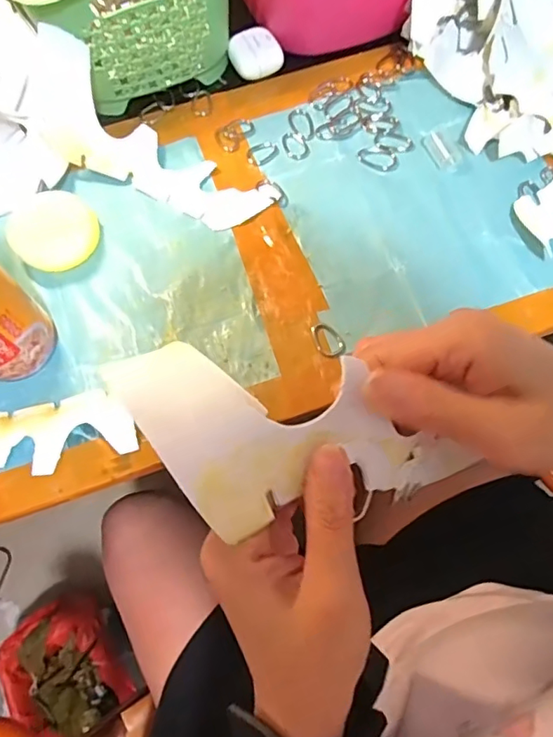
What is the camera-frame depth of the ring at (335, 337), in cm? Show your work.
Edges: (318, 323), (337, 357)
Real size parallel to the image plane ≈ 3.1 cm
Size in the image = sqrt((337 - 318)^2 + (357 - 323)^2) = 39 px
Focal length ≈ 520 px
Distance from the camera = focal length * real size / size in the image = 520 * 3.1 / 39 = 41.3 cm
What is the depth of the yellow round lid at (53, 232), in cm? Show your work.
Edges: (5, 231), (101, 232)
Real size parallel to the image plane ≈ 7.8 cm
Size in the image = sqrt((101 - 5)^2 + (232 - 231)^2) = 96 px
Distance from the camera = focal length * real size / size in the image = 520 * 7.8 / 96 = 42.2 cm
